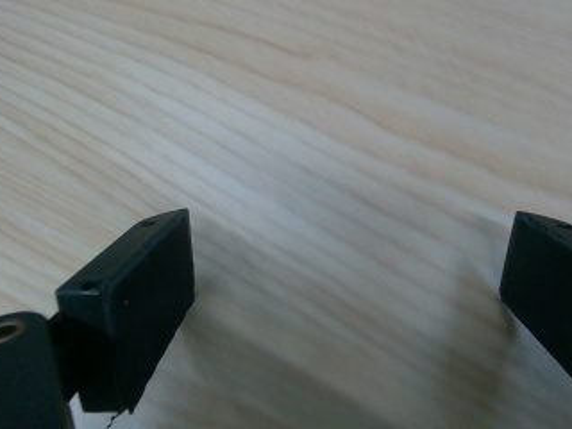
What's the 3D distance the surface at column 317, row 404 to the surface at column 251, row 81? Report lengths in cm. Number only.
10.5
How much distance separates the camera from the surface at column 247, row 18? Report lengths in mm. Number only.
155
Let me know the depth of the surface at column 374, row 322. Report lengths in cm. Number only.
9.8
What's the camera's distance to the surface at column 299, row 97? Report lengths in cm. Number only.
13.4
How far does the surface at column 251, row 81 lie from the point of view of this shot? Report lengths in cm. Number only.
13.8
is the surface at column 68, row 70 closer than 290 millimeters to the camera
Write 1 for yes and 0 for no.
1
